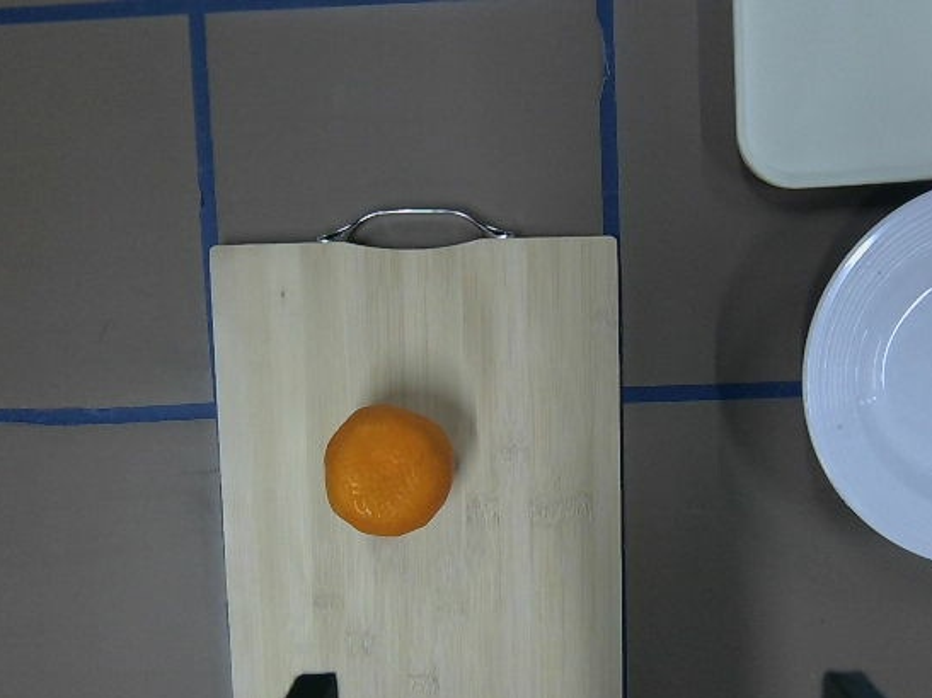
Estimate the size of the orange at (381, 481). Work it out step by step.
Actual size ~ 7.0 cm
Opposite edges: (357, 530), (416, 413)
Size in pixels = sqrt((416 - 357)**2 + (530 - 413)**2) = 131 px
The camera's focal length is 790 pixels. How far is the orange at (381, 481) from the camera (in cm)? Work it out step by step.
Depth = focal length * actual size / size in pixels = 790 * 7.0 / 131 = 42.2 cm
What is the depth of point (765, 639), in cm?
49.2
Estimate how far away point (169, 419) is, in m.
0.49
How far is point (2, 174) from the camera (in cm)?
48.4
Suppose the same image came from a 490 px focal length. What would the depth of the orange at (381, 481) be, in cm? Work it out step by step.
Depth = focal length * actual size / size in pixels = 490 * 7.0 / 131 = 26.2 cm
